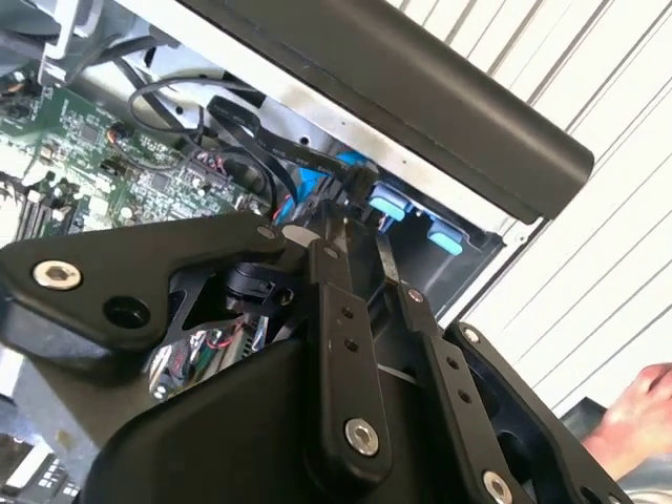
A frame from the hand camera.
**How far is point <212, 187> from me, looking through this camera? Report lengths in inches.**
12.9

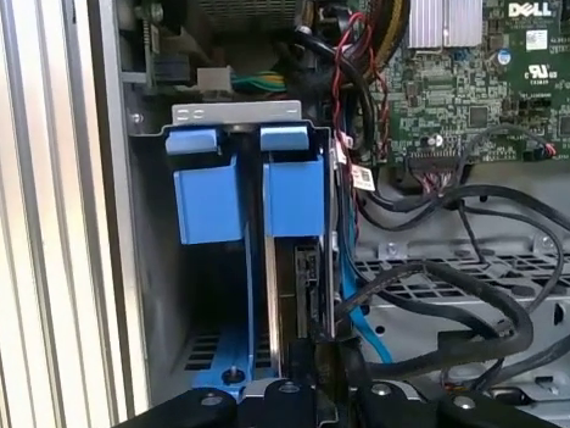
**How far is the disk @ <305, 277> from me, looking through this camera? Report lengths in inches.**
7.1

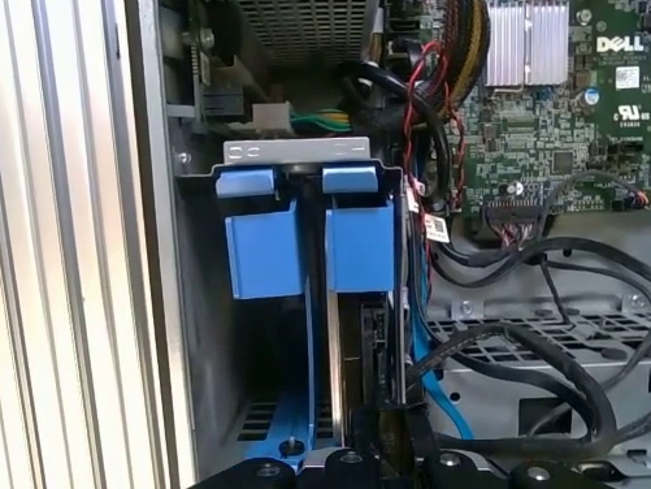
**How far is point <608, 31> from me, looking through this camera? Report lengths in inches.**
11.1

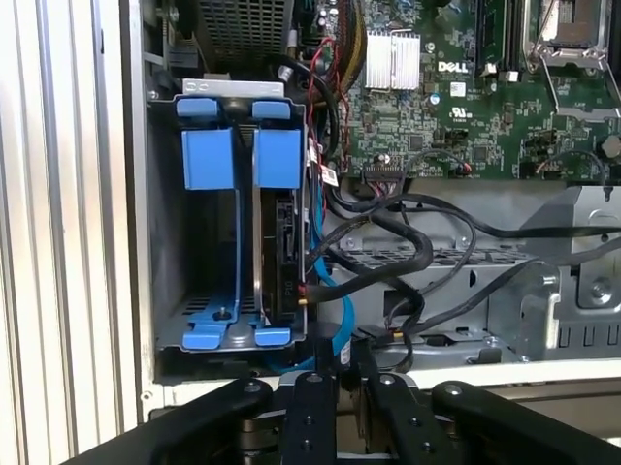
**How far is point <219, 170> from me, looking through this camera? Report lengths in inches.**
6.8

